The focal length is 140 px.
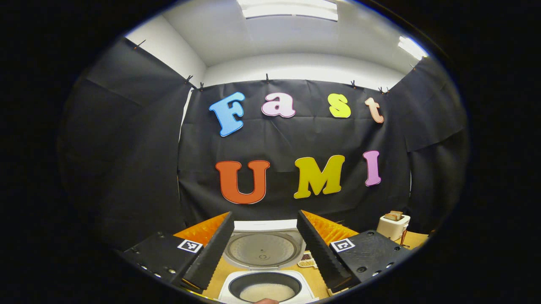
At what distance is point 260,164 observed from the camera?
72.1cm

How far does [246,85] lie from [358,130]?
2.777 feet

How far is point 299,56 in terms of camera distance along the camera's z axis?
4.078ft

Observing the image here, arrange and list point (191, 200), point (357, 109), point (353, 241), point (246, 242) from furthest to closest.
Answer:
point (357, 109) > point (191, 200) > point (246, 242) > point (353, 241)

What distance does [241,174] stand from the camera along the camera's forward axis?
2.337ft

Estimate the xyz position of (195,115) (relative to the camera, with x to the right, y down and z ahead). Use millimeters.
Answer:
(-496, -296, 766)

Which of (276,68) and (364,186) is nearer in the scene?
(364,186)

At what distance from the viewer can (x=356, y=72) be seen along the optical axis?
98.6 cm

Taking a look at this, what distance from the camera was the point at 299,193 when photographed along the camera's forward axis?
0.71 m

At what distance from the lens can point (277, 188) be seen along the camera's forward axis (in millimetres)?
706

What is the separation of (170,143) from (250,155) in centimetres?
47.8

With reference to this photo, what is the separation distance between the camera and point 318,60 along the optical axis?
48.22 inches

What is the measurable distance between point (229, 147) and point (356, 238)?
74.2 centimetres

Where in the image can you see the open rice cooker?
(265, 287)

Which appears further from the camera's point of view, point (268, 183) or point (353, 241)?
point (268, 183)

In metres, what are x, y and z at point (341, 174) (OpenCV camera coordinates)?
(0.432, 0.131, 0.726)

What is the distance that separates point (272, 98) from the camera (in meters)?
0.80

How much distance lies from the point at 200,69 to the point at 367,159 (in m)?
1.97
